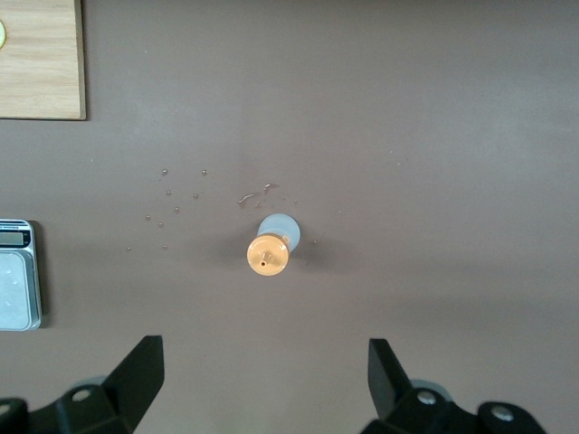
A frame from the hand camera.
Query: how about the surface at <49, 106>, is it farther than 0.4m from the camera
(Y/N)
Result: Y
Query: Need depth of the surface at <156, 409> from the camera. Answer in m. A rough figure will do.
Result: The depth is 0.67m.
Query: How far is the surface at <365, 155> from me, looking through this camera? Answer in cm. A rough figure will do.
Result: It's 58cm away.
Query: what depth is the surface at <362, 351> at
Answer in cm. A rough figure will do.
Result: About 63cm from the camera.
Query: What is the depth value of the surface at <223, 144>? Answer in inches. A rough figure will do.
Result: It's 23in away.
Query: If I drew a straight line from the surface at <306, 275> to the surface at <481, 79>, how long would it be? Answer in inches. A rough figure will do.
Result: Best guess: 17in.
